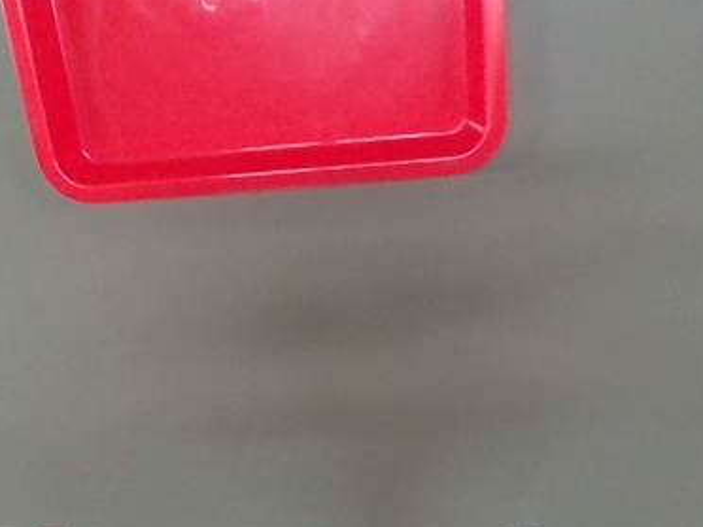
what is distance of the point at (407, 131) to the camera
Use a full sentence. -> From the viewpoint of this photo, the point at (407, 131) is 536 millimetres away.
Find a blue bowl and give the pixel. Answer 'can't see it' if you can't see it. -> can't see it
Judging from the image, how far is the red tray at (239, 2) from the point at (44, 172)? Use a full sentence. Answer 'can't see it' if you can't see it. -> The vector from the red tray at (239, 2) to the point at (44, 172) has a length of 185 millimetres.
